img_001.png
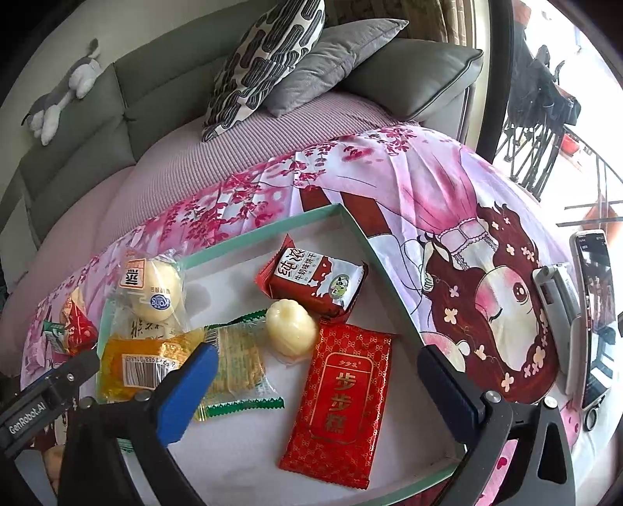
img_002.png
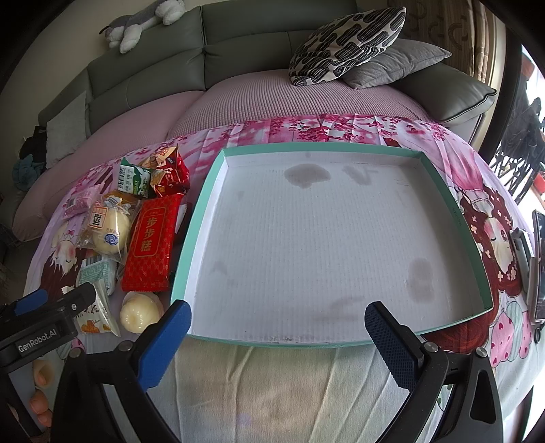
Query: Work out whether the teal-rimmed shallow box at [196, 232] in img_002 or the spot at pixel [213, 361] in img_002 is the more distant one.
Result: the teal-rimmed shallow box at [196, 232] in img_002
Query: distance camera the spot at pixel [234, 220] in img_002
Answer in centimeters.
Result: about 22 centimeters
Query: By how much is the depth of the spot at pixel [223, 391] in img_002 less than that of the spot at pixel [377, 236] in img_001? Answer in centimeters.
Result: 9 centimeters
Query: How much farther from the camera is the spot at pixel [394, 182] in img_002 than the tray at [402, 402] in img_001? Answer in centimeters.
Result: 10 centimeters
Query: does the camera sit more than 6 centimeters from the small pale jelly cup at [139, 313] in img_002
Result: yes
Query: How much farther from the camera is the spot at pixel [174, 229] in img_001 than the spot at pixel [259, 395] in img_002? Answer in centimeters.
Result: 16 centimeters
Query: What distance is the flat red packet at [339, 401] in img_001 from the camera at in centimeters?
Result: about 14 centimeters
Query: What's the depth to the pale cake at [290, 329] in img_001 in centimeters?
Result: about 15 centimeters
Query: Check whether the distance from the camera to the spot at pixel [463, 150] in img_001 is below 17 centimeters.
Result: no
